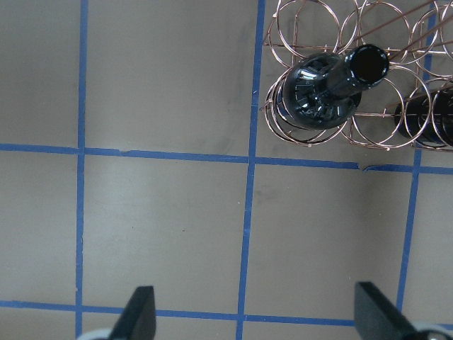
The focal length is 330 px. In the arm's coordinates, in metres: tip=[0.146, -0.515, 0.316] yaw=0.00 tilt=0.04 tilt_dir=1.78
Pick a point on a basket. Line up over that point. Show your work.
Basket: at (396, 42)
Going straight down, the gripper lands at: (239, 199)
Gap right in the image ≈ 0.222 m
Gap up in the image ≈ 0.216 m
Image right, in the arm's axes = (cos(yaw), sin(yaw)) = (cos(0.00), sin(0.00)) = (1.000, 0.000)
Image up, in the arm's axes = (-sin(yaw), cos(yaw)) = (0.000, 1.000)
Move = gap right · image right + gap up · image up = 0.222 · (1.000, 0.000) + 0.216 · (0.000, 1.000) = (0.222, 0.216) m
New position = tip + move = (0.146, -0.515) + (0.222, 0.216) = (0.368, -0.299) m
Length of the move = √(0.222² + 0.216²) = 0.310 m
Lined up before the move (within 0.02 m)? 0.310 ≥ 0.02, so no
